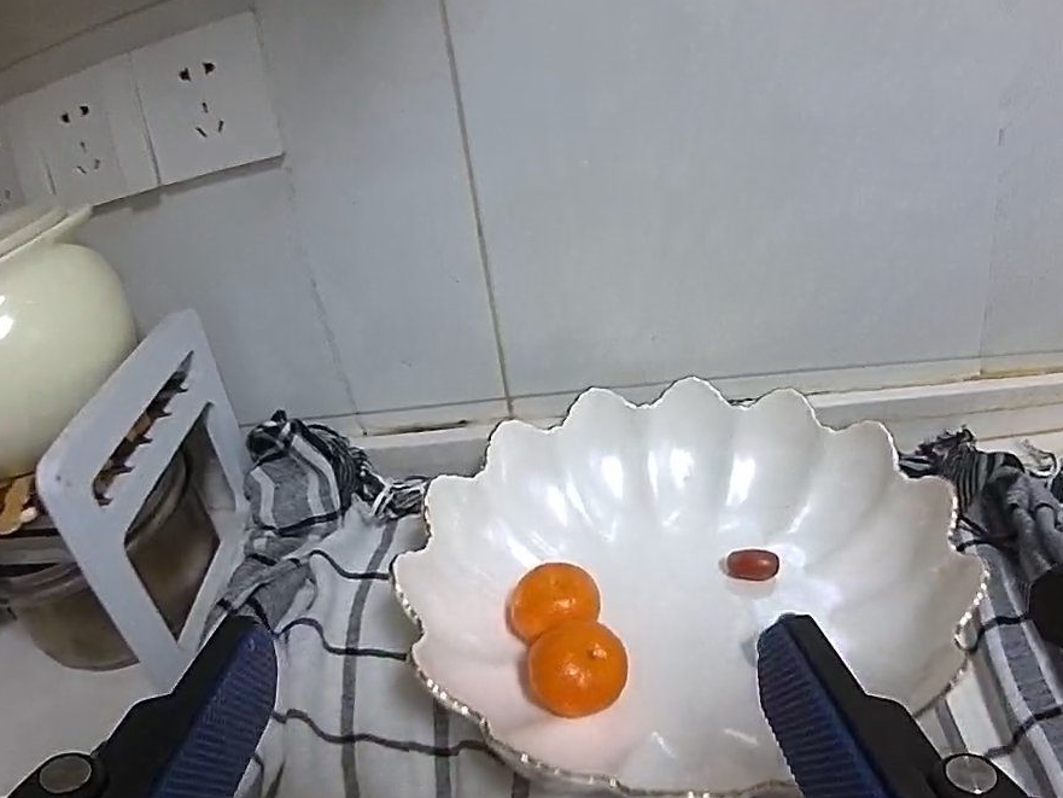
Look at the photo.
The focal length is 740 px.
In the frame, which way do you look from the white scalloped bowl at pixel (642, 497) to find the orange at pixel (574, 665): down or up? Answer in JSON.
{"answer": "down"}
The gripper's maximum opening is 30 mm. Is the orange at pixel (574, 665) too wide to go between the fingers? Answer in JSON.
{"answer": true}
